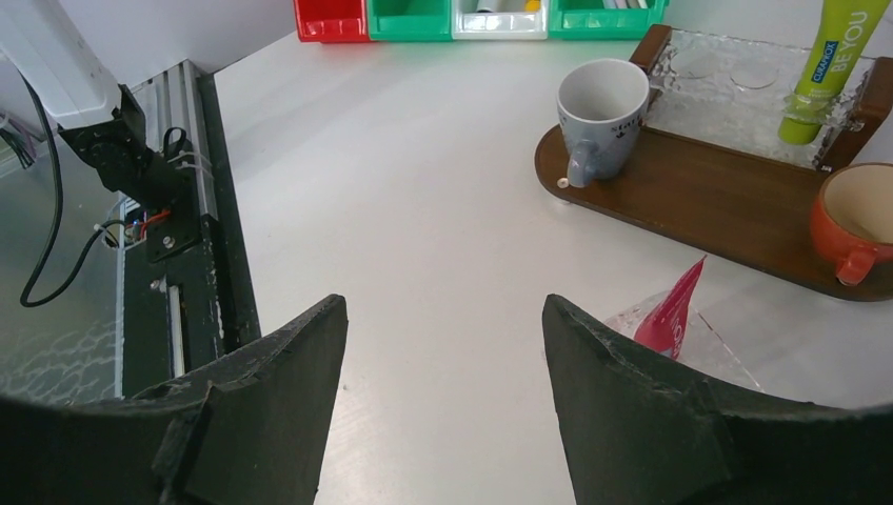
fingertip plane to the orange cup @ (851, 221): 12 cm.
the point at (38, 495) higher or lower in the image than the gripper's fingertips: Lower.
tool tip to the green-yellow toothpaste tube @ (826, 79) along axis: 24 cm.
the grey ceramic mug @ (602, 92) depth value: 37 cm.
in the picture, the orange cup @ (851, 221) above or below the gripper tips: Above.
